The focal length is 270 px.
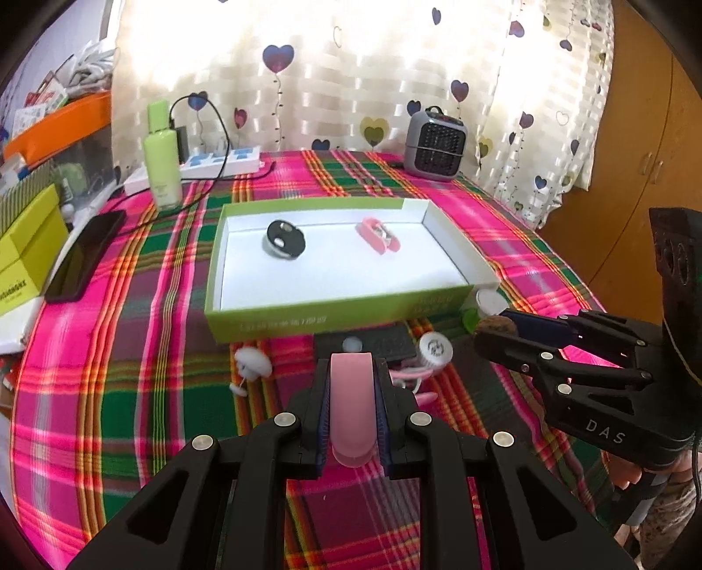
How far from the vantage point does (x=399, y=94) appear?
48.4 cm

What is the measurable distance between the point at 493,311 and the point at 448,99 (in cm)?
65.3

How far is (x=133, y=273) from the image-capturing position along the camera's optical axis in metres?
0.211

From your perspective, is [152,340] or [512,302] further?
[512,302]

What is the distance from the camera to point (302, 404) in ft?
0.290

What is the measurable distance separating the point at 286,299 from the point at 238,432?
113 millimetres

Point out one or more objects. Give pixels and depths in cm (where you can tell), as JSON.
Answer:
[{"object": "green tray", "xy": [307, 320], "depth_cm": 18.2}, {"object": "phone", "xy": [84, 259]}, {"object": "pink flat case", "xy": [351, 404], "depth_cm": 10.0}]

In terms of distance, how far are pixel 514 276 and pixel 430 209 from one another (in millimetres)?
134

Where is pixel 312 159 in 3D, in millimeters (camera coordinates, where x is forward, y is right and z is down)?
(463, -73, -264)

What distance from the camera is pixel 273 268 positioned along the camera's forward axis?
23.9cm

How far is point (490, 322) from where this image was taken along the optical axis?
0.154 meters

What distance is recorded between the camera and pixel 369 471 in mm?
135

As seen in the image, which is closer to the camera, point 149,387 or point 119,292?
point 149,387

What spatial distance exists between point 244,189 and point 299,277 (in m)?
0.207

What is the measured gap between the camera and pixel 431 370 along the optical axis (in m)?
0.172

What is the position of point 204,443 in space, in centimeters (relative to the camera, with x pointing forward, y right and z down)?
(6.3, -4.3, 4.2)

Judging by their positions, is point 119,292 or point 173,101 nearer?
point 119,292

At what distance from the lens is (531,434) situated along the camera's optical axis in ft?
0.506
